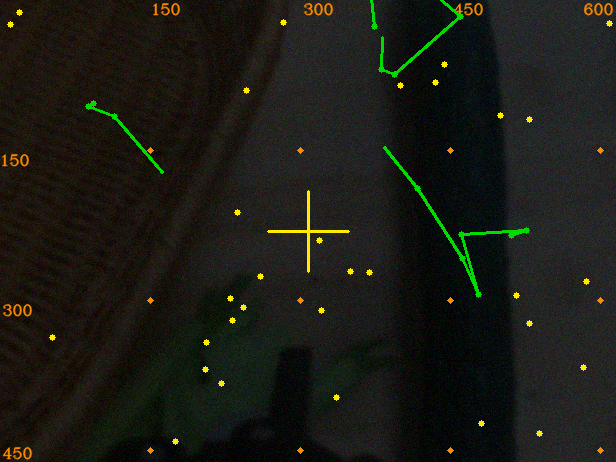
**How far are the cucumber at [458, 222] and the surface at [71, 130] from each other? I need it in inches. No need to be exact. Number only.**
7

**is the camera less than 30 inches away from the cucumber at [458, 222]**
yes

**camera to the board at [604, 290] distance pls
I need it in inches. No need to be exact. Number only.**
13

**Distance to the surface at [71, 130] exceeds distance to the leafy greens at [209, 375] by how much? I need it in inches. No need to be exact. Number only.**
3

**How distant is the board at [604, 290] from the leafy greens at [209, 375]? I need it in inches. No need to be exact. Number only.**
6

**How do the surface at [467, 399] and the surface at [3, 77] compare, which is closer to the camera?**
surface at [467, 399]

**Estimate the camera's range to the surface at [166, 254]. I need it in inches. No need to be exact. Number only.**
11

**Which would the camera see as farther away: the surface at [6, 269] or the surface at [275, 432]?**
surface at [6, 269]

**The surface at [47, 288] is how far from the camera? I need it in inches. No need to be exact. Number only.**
14

